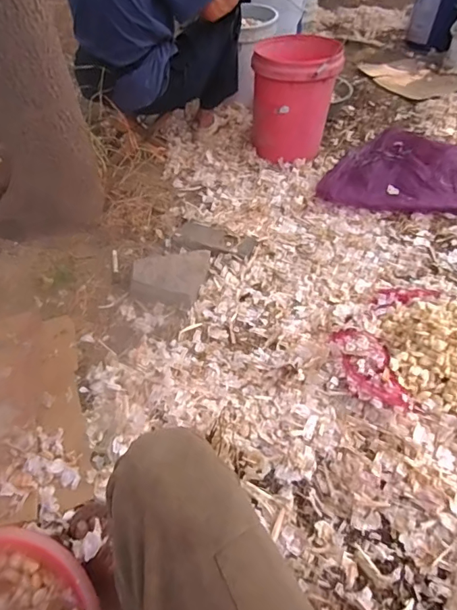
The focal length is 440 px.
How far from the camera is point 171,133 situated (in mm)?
2007

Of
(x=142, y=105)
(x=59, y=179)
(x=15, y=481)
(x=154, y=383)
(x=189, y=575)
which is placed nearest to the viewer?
(x=189, y=575)

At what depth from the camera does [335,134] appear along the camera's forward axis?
2.101 metres

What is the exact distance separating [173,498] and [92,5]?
153.4 centimetres

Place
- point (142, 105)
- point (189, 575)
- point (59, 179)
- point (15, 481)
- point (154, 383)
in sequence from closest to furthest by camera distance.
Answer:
point (189, 575)
point (15, 481)
point (154, 383)
point (59, 179)
point (142, 105)

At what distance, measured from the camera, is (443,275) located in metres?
1.437

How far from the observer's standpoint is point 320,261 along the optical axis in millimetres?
1433

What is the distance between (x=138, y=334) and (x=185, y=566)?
0.861 metres

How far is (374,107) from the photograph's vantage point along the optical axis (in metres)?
2.282

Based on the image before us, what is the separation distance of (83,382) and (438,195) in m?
1.421

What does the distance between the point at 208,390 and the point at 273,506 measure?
0.294 metres

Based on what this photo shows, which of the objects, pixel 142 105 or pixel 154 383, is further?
pixel 142 105

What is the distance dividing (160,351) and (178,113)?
1354mm

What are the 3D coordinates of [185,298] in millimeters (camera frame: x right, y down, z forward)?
(-124, -18, 1237)

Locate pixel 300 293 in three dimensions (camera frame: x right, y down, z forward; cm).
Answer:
(21.0, -3.4, 132.8)

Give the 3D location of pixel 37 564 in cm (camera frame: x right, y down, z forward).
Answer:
(-31.8, 43.2, 69.1)

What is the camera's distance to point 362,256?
1459mm

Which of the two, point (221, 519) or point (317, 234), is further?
point (317, 234)

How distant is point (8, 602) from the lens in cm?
63.6

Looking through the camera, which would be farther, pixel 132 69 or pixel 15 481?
pixel 132 69

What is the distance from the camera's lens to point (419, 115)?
2.198m

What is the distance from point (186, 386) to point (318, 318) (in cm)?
42.3

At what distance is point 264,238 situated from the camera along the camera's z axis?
145.3cm
